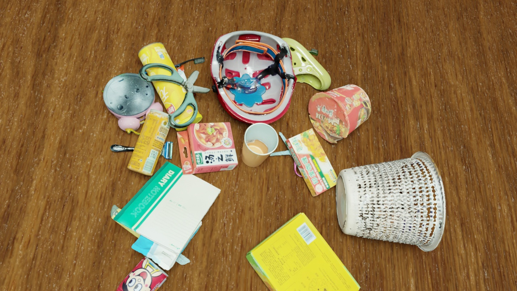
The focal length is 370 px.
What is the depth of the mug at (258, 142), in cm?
88.2
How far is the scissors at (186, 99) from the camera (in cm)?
85.8
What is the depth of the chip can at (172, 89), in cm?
91.2
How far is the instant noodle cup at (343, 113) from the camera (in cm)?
96.1
